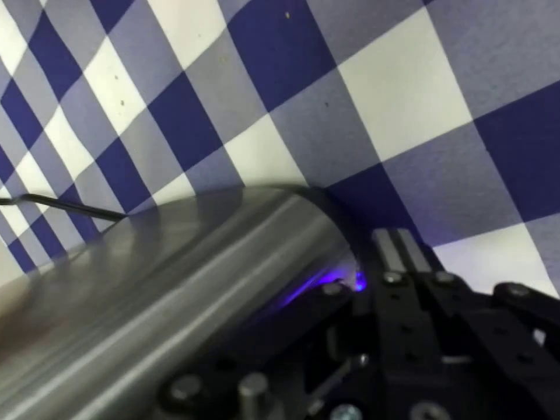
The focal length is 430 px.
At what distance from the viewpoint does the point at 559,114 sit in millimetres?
140

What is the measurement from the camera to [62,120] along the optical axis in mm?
328

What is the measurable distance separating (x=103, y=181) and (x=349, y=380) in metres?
0.29

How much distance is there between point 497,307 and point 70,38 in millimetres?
291

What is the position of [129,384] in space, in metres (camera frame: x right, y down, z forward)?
(-0.045, 0.052, 0.132)

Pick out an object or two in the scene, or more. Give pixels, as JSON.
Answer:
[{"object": "blue-violet light", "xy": [360, 281]}]

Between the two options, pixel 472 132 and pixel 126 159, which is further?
pixel 126 159

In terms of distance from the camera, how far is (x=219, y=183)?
0.26 meters

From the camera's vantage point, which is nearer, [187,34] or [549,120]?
[549,120]

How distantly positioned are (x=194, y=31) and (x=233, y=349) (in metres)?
0.18

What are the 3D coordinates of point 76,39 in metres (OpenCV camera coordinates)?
(-0.126, -0.107, 0.279)

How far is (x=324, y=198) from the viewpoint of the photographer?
0.20 meters

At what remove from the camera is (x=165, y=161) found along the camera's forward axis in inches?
10.90

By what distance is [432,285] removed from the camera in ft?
0.40

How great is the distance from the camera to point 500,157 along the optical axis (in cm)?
15.6

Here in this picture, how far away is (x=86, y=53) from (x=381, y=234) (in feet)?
0.74

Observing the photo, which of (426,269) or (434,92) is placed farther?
(434,92)

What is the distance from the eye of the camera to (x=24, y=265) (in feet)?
1.61
